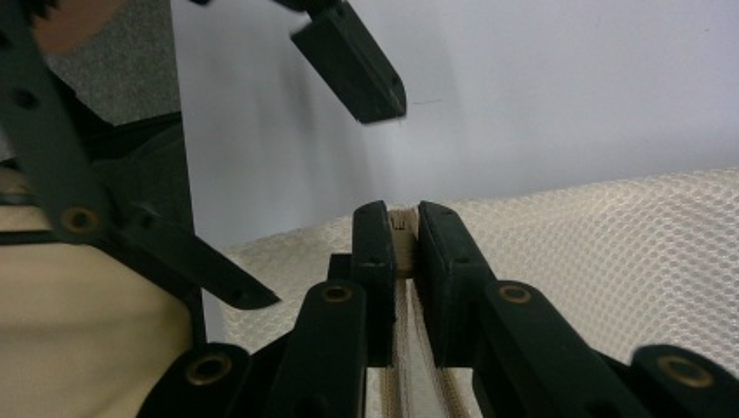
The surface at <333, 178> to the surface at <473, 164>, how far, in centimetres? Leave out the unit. 6.7
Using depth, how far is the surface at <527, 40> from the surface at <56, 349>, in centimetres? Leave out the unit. 29.5
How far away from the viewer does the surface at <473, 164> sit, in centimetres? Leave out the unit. 18.1
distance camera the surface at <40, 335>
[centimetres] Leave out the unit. 20.2
